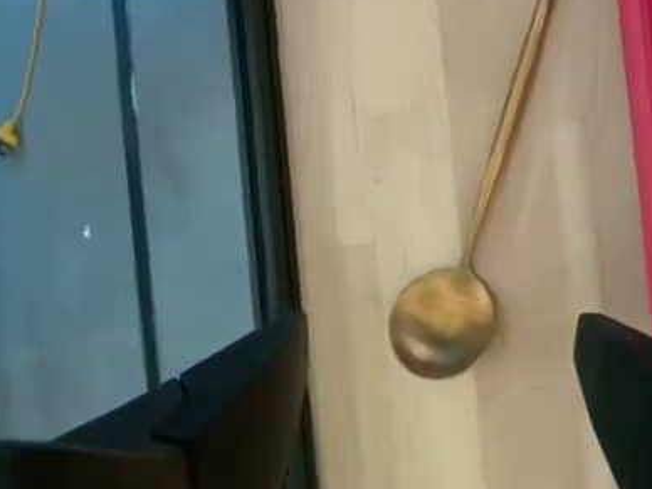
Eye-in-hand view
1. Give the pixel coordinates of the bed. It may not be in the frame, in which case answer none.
none
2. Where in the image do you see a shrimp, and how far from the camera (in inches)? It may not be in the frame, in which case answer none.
none
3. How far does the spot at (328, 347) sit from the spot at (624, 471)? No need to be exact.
Straight line: 9 in.
